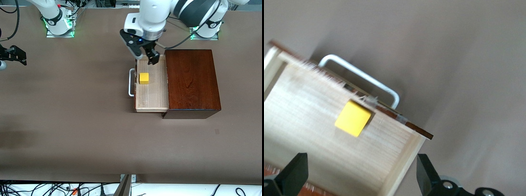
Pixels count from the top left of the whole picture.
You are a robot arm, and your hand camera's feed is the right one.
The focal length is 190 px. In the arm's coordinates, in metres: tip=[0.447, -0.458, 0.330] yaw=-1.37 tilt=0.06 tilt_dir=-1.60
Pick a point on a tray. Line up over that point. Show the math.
Tray: at (311, 115)
Spot straight below the gripper: (362, 112)
Gap right in the picture ≈ -0.105 m
Gap up in the picture ≈ -0.012 m
Picture right, in the arm's axes = (cos(yaw), sin(yaw)) = (cos(-1.37), sin(-1.37)) = (0.199, -0.980)
Picture up, in the arm's axes = (-sin(yaw), cos(yaw)) = (0.980, 0.199)
Move = gap right × picture right + gap up × picture up = -0.105 × (0.199, -0.980) + (-0.012) × (0.980, 0.199) = (-0.033, 0.101) m
New position = tip + move = (0.447, -0.458) + (-0.033, 0.101) = (0.414, -0.357) m
Length of the move = √((-0.033)² + 0.101²) = 0.106 m
Lined up before moving (within 0.02 m)? 0.106 ≥ 0.02, so no
